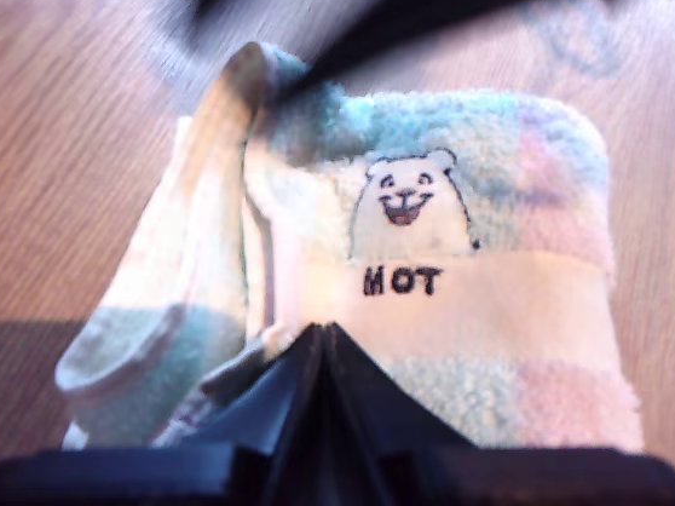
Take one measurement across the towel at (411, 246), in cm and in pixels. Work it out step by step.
True span: about 12.8 cm
Opposite edges: (130, 245), (611, 248)
Span in pixels = sqrt((611 - 130)^2 + (248 - 245)^2) = 481 px
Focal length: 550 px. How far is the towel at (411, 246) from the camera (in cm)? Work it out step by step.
Distance from the camera = focal length * true span / span in pixels = 550 * 12.8 / 481 = 14.6 cm
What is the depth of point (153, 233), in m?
0.15
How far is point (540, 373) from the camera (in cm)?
13.2
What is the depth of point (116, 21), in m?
0.20
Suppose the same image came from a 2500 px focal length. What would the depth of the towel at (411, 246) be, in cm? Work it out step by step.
Distance from the camera = focal length * true span / span in pixels = 2500 * 12.8 / 481 = 66.5 cm
